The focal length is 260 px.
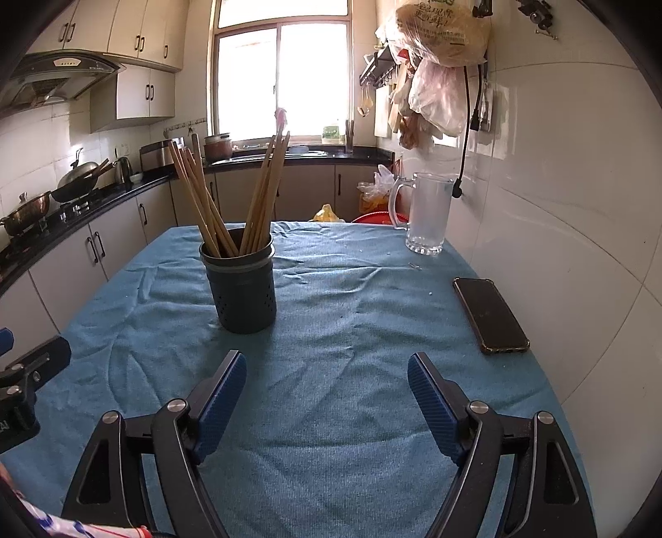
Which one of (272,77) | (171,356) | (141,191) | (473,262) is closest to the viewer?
(171,356)

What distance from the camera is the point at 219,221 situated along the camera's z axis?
272 millimetres

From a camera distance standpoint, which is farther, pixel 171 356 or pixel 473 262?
pixel 473 262

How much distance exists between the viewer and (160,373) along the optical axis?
22.3cm

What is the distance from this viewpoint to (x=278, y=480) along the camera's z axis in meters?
0.149

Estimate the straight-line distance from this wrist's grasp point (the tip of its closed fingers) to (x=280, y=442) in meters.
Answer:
0.111

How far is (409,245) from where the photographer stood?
49.4cm

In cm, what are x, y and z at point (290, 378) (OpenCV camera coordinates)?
(-3.5, 9.0, 23.6)

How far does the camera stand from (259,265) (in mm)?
247

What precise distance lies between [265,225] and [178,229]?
0.450 metres

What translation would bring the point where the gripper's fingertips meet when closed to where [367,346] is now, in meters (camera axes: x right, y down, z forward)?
(0.044, 0.030, 0.144)

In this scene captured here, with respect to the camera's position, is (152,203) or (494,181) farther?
(152,203)

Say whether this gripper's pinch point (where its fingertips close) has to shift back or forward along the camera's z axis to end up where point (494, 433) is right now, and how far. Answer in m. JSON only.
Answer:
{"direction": "back", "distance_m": 0.073}

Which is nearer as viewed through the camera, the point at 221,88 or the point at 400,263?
the point at 400,263

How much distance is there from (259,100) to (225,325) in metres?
2.080

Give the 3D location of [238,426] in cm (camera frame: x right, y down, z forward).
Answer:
(-7.7, 12.2, 18.8)

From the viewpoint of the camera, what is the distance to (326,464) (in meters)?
0.163

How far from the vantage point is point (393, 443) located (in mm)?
177

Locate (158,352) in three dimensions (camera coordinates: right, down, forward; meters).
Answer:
(-0.200, 0.079, 0.246)

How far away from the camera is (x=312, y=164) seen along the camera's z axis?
1339 millimetres

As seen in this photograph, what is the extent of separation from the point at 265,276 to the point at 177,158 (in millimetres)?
171

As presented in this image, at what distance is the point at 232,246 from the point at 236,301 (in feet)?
0.227

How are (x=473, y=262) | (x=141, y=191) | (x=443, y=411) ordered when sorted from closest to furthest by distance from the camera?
1. (x=443, y=411)
2. (x=473, y=262)
3. (x=141, y=191)

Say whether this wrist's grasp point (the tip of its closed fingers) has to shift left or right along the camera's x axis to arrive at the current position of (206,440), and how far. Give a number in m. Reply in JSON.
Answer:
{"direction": "left", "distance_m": 0.041}

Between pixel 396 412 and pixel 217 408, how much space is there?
17.7cm

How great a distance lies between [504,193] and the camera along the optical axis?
43.3cm

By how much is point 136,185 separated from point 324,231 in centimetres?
141.0
